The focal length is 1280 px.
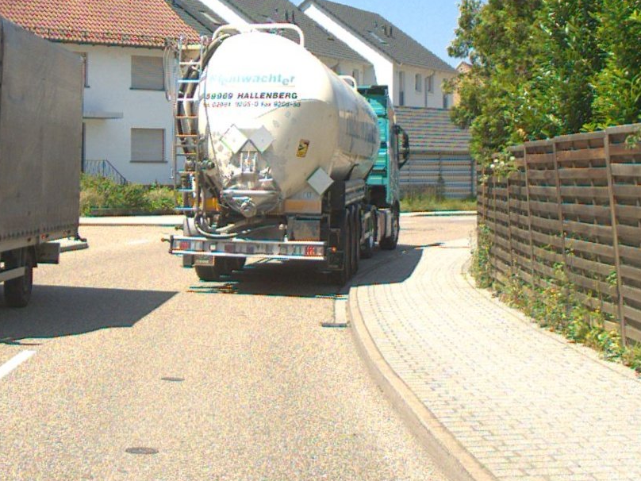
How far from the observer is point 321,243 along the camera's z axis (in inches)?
724

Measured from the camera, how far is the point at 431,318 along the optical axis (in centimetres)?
1456

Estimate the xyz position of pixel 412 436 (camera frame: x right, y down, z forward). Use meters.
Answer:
(0.58, 1.19, 8.35)

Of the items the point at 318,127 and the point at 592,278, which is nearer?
the point at 592,278

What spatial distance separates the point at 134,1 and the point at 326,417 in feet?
150

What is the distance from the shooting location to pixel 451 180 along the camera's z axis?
211 ft

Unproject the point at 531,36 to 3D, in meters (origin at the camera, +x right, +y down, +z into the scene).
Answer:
(2.88, -2.68, 17.90)

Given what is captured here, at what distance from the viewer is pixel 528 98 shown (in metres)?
17.0

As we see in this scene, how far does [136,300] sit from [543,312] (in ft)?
19.8

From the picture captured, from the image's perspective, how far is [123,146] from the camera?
50.2 m

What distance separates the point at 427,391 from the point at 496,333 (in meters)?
3.51

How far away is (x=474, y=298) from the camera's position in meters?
16.9

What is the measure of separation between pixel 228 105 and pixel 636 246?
900 centimetres

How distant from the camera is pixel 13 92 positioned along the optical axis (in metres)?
13.7

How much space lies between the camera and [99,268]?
74.4 feet

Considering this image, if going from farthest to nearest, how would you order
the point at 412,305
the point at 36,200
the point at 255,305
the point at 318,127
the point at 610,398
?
the point at 318,127, the point at 255,305, the point at 412,305, the point at 36,200, the point at 610,398

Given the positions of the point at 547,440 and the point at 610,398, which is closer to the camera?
the point at 547,440

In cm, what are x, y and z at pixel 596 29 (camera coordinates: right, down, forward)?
(328, -241, 1570)

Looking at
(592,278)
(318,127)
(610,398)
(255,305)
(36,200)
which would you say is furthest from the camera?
(318,127)

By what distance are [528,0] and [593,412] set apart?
10.9 metres

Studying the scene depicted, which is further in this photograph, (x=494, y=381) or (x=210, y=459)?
(x=494, y=381)

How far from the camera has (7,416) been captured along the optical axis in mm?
8512

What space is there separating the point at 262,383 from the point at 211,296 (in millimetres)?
8093
